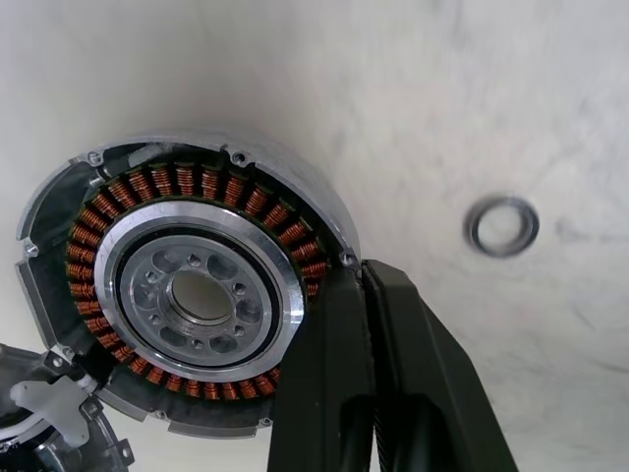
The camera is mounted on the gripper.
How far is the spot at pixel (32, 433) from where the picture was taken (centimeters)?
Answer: 9.8 centimeters.
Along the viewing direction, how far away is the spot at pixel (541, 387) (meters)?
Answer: 0.134 meters.
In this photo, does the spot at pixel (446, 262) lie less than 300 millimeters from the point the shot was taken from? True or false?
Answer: True.
